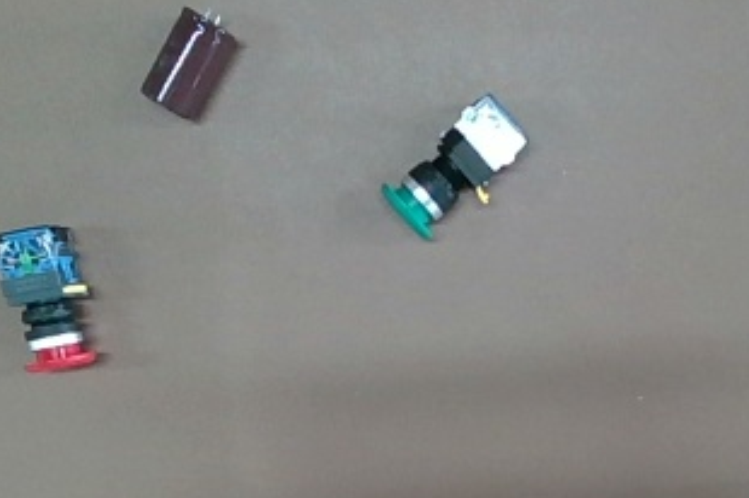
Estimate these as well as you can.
(1) Reading the photo row by row from the bottom, which of the green-capped button near (x=448, y=175) or the dark purple cylinder near (x=189, y=64) would you reach first?
Solution: the green-capped button
(2) Which side of the green-capped button near (x=448, y=175) needs a block so the dark purple cylinder near (x=189, y=64) can't slide sideways into it, left or right, from the camera's view?
Solution: left
